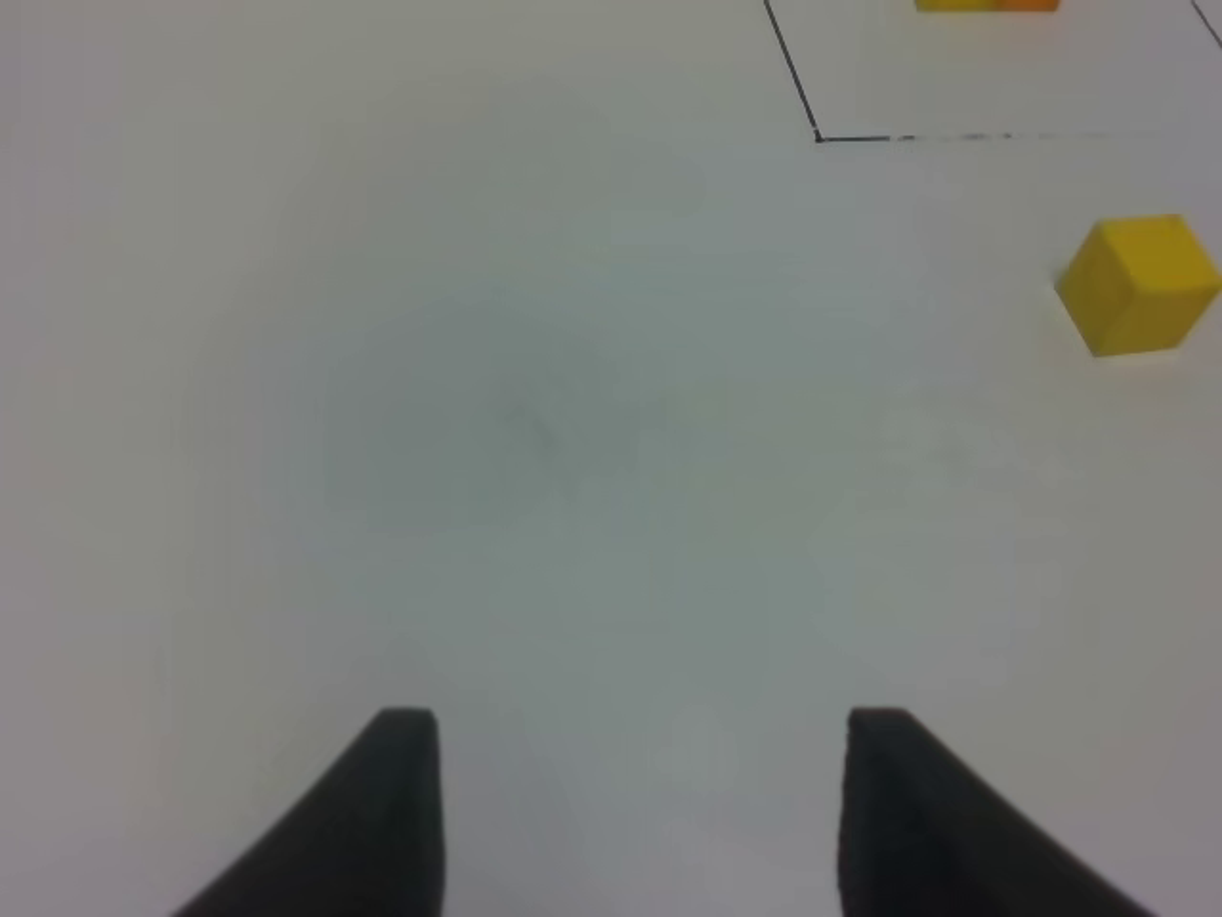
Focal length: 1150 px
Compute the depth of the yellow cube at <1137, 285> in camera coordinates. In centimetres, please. About 44.8 centimeters
